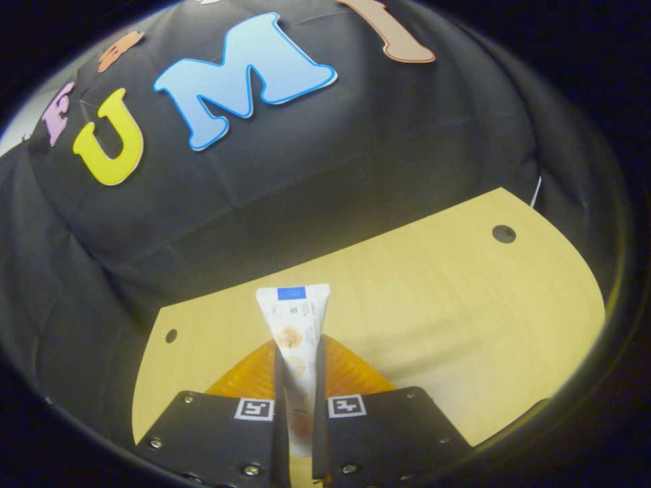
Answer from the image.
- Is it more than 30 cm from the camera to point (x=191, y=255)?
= yes
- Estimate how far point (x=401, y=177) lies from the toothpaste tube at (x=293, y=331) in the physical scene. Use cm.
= 42.1
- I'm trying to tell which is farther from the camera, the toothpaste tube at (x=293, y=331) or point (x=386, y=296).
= point (x=386, y=296)
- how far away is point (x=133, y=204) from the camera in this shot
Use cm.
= 44.4
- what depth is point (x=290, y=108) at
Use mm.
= 341
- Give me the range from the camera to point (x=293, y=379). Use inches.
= 4.4
